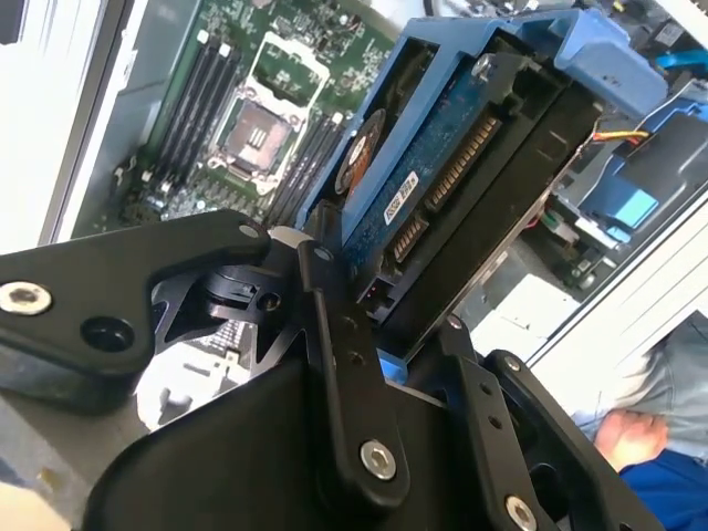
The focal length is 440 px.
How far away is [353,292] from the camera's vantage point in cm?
11.4

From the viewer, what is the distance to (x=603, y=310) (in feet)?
1.249

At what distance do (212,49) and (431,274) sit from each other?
37.6 cm

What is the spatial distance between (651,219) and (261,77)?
1.202 ft

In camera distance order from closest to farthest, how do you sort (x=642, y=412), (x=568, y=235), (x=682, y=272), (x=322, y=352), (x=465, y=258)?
(x=322, y=352), (x=465, y=258), (x=568, y=235), (x=682, y=272), (x=642, y=412)

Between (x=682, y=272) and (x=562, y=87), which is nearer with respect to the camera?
(x=562, y=87)

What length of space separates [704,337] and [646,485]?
0.341 meters

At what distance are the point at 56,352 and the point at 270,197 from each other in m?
0.426

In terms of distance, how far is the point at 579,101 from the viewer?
0.090 meters

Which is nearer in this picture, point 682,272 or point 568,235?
point 568,235

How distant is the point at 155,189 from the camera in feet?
1.537

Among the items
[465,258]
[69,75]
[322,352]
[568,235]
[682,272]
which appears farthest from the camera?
[682,272]

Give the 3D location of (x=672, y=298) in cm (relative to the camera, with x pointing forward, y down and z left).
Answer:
(59.2, 4.8, -43.7)

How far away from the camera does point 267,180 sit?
0.466 metres

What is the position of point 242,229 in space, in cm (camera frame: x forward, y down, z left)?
(10.7, -0.8, 2.7)

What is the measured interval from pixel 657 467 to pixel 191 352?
3.131 feet

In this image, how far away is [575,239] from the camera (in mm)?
409

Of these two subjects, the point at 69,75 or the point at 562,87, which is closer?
the point at 562,87

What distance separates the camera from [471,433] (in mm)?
82

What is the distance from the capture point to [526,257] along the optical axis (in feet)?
1.296

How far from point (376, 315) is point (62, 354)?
0.242 feet

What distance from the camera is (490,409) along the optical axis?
0.090m

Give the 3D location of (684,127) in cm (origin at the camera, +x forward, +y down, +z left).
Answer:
(36.7, -11.5, -28.1)
